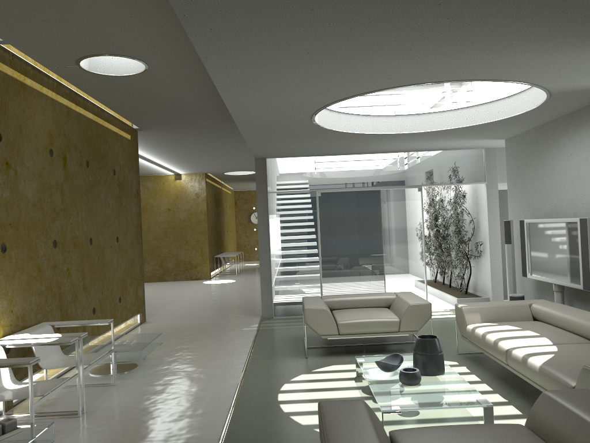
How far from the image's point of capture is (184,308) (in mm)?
10145

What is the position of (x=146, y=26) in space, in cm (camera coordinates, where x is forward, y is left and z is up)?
(440, 128, 168)

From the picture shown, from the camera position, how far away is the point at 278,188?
8.64 metres

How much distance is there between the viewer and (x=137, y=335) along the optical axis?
20.1 feet

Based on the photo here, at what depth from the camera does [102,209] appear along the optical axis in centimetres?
706

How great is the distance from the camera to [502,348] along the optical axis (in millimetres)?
4450

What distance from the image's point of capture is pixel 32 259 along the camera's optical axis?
5.10 metres

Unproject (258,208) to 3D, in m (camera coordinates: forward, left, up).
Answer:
(8.64, 0.62, 0.22)

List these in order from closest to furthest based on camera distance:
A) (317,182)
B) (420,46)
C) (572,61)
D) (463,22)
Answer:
(463,22), (420,46), (572,61), (317,182)

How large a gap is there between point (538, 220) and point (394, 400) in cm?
375

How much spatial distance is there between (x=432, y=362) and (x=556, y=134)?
3674 millimetres

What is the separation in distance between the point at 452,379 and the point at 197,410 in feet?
7.03

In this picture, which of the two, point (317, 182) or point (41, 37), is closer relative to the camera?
point (41, 37)

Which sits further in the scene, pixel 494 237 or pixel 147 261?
pixel 147 261

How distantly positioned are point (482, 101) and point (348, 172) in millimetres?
2787

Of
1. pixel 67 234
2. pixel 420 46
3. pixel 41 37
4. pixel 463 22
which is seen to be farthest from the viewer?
pixel 67 234

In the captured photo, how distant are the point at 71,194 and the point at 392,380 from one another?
425 cm

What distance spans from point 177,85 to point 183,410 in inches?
149

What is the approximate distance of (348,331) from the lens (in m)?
5.86

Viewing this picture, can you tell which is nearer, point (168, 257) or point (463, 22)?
point (463, 22)

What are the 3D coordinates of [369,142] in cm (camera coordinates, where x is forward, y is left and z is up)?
(748, -108, 116)

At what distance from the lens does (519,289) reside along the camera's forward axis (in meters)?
7.56

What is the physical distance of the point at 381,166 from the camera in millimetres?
8655
